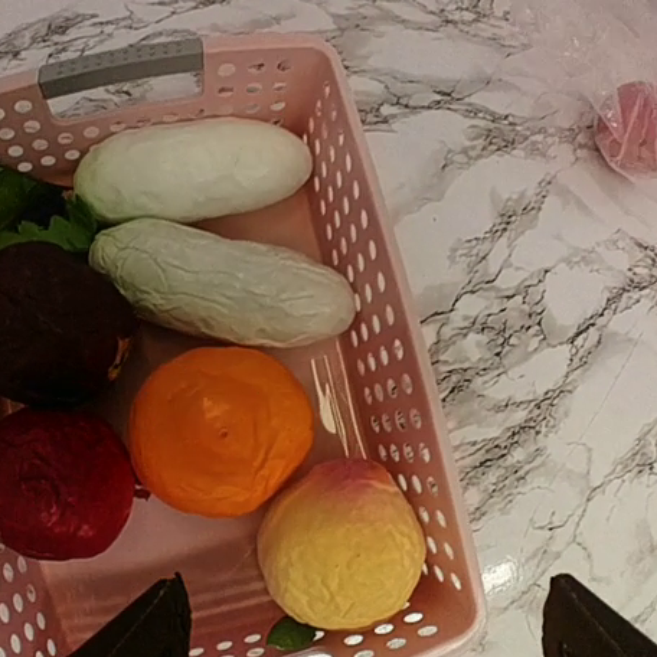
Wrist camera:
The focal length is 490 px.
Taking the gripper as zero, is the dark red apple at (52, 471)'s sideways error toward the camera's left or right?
Left
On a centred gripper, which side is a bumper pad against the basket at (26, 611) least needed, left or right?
Right
